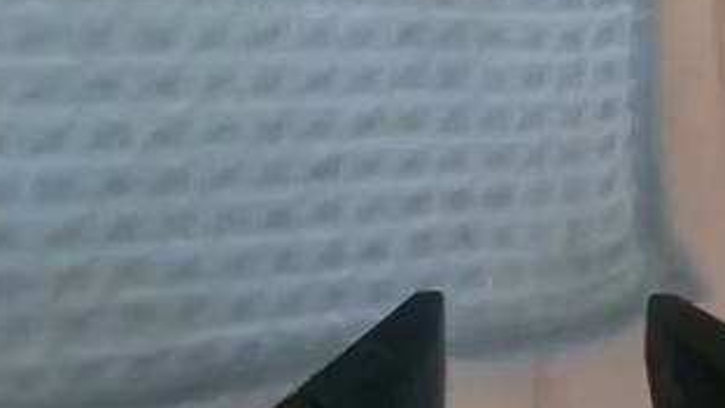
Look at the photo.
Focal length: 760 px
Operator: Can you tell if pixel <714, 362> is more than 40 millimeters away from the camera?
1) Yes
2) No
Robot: 1
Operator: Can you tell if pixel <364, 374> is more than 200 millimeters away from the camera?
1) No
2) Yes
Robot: 1
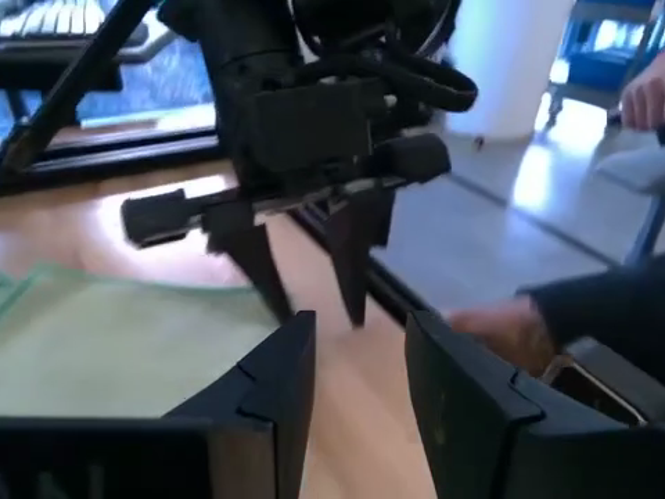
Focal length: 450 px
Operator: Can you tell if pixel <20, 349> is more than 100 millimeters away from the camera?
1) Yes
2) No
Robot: 1
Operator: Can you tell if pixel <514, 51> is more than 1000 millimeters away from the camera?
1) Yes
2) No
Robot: 1
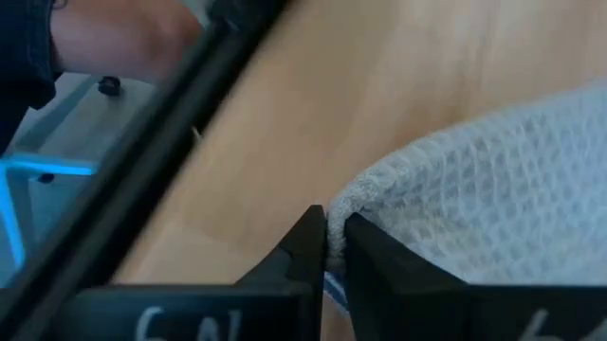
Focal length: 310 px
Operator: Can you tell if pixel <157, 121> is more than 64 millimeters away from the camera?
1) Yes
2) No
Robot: 1
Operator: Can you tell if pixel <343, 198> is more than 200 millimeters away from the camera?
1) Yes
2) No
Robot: 2
